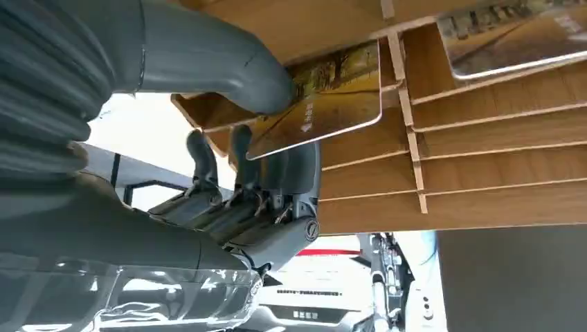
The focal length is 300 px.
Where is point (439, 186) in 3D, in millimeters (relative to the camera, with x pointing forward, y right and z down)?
(168, 82, 10)

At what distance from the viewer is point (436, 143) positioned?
152 millimetres

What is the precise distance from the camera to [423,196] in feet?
0.57

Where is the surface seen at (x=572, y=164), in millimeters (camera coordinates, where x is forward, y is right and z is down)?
(148, 139, -2)

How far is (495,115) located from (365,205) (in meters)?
0.10

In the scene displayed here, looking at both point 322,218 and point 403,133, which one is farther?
point 322,218

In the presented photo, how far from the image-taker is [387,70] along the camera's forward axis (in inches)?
4.98

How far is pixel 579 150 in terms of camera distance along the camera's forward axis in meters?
0.15

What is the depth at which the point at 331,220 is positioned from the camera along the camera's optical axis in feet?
0.71

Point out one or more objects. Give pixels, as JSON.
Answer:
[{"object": "gold card", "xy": [325, 104]}]

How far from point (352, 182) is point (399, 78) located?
81mm

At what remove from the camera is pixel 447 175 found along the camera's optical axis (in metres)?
0.17

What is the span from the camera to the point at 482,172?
0.16 m

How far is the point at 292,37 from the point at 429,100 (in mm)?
70

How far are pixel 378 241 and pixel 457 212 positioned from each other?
6.574 feet

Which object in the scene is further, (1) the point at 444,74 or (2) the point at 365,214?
(2) the point at 365,214

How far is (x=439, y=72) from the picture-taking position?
0.13 meters
